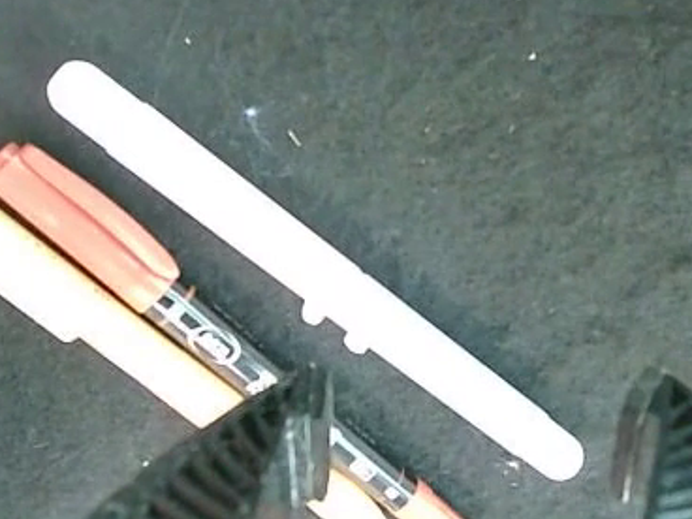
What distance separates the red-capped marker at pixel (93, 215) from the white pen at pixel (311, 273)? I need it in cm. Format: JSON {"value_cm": 5}
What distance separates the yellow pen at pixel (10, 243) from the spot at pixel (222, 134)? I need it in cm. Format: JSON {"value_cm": 5}
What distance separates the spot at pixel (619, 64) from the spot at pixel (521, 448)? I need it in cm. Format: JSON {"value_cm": 9}
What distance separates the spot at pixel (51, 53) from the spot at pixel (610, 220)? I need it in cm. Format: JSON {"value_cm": 12}
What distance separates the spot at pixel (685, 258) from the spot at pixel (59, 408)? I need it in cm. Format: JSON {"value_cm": 15}
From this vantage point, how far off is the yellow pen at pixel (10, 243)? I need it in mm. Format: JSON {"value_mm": 171}
